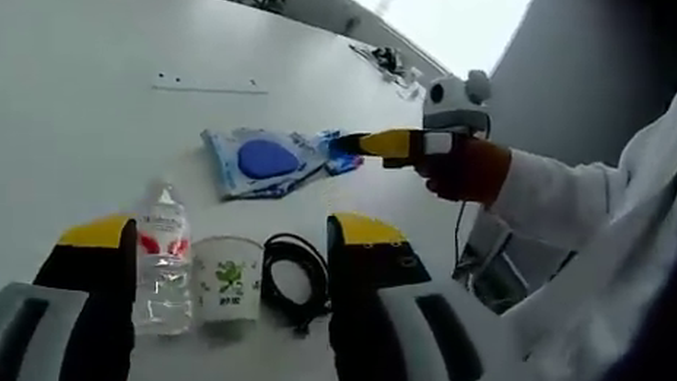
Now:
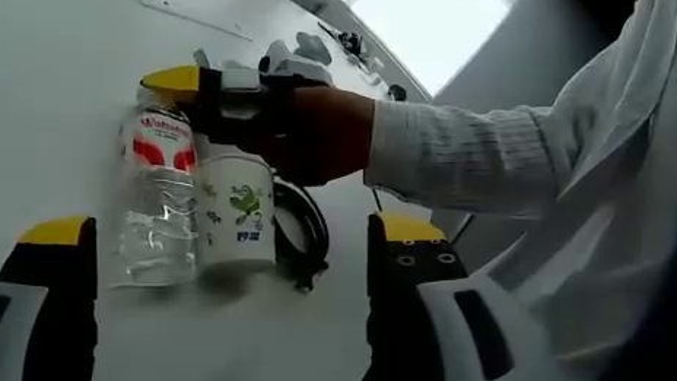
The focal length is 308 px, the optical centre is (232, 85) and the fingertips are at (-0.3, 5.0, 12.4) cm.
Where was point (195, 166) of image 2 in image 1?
[187, 248]
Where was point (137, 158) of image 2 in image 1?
[141, 245]
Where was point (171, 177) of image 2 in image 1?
[166, 260]
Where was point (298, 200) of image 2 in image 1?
[299, 251]
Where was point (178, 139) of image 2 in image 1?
[173, 230]
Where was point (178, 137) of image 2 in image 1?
[173, 229]
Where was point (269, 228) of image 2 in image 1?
[250, 293]
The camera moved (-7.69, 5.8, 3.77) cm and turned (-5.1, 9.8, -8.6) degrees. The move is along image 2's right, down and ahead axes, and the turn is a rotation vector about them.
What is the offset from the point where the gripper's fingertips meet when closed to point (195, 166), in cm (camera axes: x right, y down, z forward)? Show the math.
In image 1: (187, 248)
Lens distortion: too large to triangulate
Depth by eye ≈ 21.0 cm
Right of the camera ≈ -2.6 cm
Down from the camera ≈ 5.7 cm
From the fingertips = (right, down, depth) − fingertips = (-2.6, 5.7, 21.0) − (-0.3, 5.0, 12.4) = (-2.3, 0.7, 8.6) cm
Between the fingers? no
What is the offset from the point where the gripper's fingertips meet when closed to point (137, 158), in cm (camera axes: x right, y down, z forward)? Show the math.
In image 1: (141, 245)
Lens distortion: too large to triangulate
Depth by eye ≈ 18.9 cm
Right of the camera ≈ -6.2 cm
Down from the camera ≈ 4.7 cm
From the fingertips = (right, down, depth) − fingertips = (-6.2, 4.7, 18.9) − (-0.3, 5.0, 12.4) = (-5.9, -0.3, 6.5) cm
Between the fingers? no
